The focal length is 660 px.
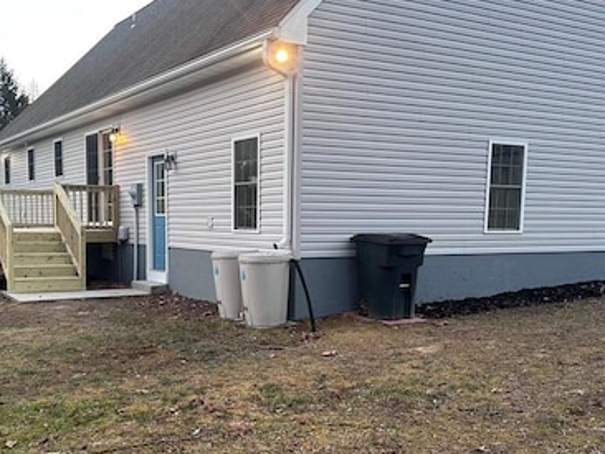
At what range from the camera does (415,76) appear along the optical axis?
940 centimetres

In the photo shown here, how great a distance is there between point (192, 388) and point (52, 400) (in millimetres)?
1102

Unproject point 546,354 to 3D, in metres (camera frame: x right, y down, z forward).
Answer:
(2.38, 1.26, 6.51)

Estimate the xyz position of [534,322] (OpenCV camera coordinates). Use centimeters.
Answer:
(287, 120, 827)

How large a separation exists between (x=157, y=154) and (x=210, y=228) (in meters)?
2.29

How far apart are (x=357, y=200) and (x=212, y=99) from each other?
107 inches

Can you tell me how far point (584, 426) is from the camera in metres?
4.39

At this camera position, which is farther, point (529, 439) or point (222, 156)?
point (222, 156)

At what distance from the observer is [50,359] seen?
6319mm

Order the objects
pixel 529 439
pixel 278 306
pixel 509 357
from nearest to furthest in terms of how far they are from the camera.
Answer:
pixel 529 439 → pixel 509 357 → pixel 278 306

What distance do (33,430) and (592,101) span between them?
10.3 metres

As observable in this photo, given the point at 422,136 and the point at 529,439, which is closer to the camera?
the point at 529,439

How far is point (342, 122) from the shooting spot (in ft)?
28.4

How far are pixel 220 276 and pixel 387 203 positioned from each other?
8.18 ft

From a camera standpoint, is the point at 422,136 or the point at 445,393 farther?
the point at 422,136

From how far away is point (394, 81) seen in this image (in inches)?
361

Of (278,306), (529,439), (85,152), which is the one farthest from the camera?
(85,152)

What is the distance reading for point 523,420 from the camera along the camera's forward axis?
450 cm

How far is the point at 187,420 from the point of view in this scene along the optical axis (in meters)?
4.44

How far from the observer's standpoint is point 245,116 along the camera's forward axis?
9050 mm

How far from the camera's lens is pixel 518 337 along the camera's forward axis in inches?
289

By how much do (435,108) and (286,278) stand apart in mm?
3435

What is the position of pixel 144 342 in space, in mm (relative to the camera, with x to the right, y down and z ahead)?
(-1754, 1284, 7120)
